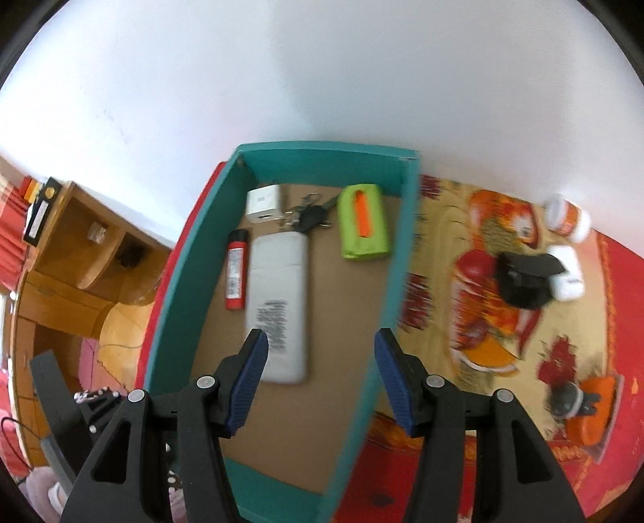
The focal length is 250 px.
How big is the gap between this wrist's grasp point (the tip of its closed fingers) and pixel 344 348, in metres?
0.07

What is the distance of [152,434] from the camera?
0.05 m

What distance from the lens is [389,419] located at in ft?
0.55

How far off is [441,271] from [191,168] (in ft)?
1.28

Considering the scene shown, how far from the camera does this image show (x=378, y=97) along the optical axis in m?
0.17

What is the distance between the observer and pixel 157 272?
115.0cm

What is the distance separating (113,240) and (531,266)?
1.36 m

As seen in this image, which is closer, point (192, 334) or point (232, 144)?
point (192, 334)

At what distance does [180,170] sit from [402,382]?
0.45 m

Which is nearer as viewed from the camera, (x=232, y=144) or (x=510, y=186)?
(x=510, y=186)

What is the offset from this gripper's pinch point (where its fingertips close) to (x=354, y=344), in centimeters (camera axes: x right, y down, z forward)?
(2.5, 2.4, 6.5)

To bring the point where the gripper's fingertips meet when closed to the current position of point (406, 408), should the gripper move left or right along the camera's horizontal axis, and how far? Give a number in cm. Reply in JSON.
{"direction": "right", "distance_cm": 2.6}

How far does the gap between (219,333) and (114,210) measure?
0.97 metres

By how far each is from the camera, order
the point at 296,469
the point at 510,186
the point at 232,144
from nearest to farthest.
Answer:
1. the point at 296,469
2. the point at 510,186
3. the point at 232,144

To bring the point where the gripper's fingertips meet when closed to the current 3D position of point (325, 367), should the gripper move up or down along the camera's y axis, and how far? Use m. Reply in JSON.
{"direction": "down", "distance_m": 0.044}

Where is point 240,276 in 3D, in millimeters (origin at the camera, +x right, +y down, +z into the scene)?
(-77, 7, 227)

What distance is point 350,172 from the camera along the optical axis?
22.0 cm

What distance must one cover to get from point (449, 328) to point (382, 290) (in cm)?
6.6

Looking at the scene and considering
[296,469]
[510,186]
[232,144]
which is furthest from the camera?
[232,144]

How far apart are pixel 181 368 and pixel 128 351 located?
61.41 inches

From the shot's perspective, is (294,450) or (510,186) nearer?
(294,450)

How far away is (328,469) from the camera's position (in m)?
0.16

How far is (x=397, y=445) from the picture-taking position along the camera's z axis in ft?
0.52

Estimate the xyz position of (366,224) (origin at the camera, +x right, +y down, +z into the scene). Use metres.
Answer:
(0.038, -0.039, 0.208)

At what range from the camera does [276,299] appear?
0.20 metres

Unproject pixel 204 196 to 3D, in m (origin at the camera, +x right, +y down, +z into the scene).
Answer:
(-0.156, -0.097, 0.294)

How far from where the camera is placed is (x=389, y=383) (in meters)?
0.09
